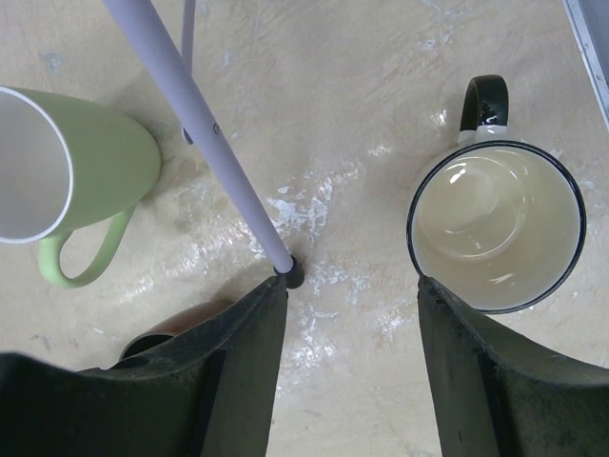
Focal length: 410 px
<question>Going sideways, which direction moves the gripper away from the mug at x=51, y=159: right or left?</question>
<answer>right</answer>
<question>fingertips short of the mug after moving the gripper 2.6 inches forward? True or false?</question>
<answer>true</answer>
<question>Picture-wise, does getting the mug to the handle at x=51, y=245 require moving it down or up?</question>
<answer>down</answer>
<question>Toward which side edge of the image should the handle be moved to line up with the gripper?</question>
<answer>right</answer>
